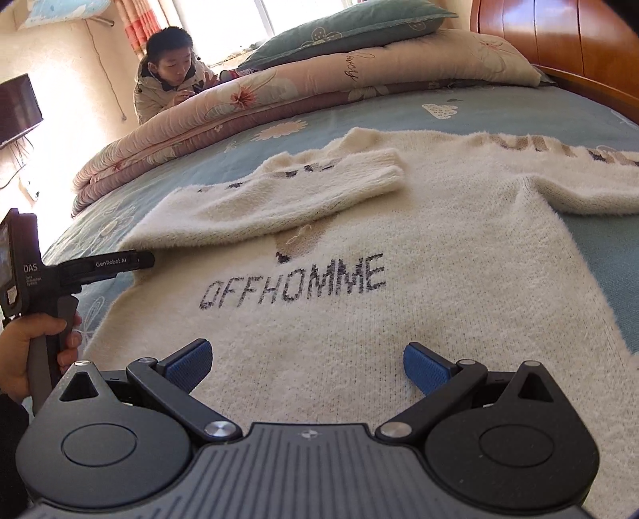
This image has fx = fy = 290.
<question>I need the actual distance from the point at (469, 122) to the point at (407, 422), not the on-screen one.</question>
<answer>50.3 centimeters.</answer>
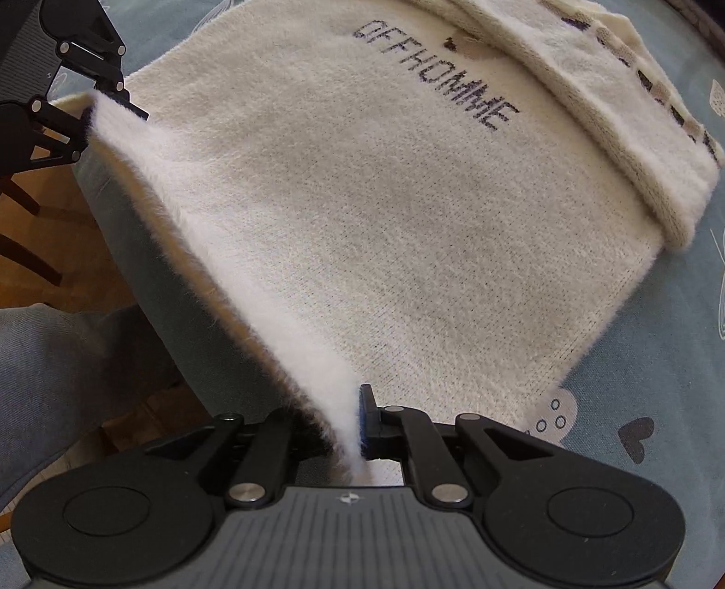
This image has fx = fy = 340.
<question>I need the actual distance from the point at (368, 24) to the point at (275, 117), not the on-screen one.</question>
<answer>12.2 centimeters.</answer>
